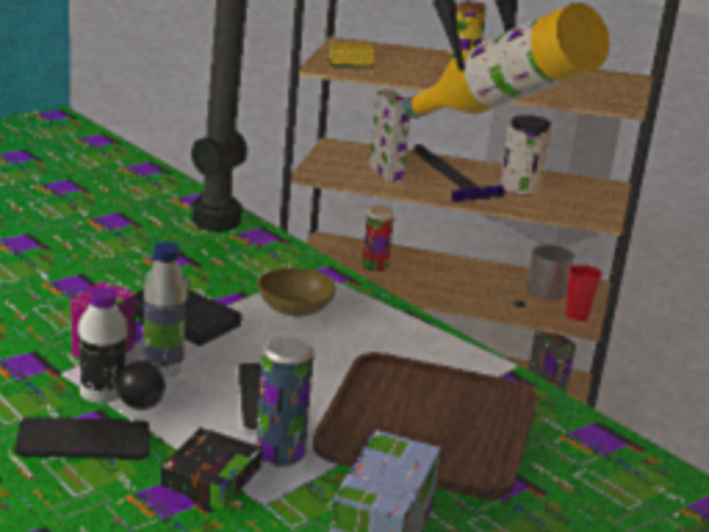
The can located at (283, 400) sits 1.31 meters from the camera.
Of the box located at (383, 505) and point (242, 403), nearest the camera position is the box located at (383, 505).
Taking depth into account, the can located at (283, 400) and the tray located at (436, 414) are 0.23 meters apart.
Given the tray located at (436, 414) and the bowl located at (297, 292), the farther one from the lens is the bowl.
Between point (209, 306) and point (474, 12), the more distant from the lens is point (474, 12).
Measured in 3D, the distance from point (242, 403) to the box located at (383, 505) is 0.31 meters.
From point (474, 12) to the bowl located at (297, 292) it is 1.16 meters.
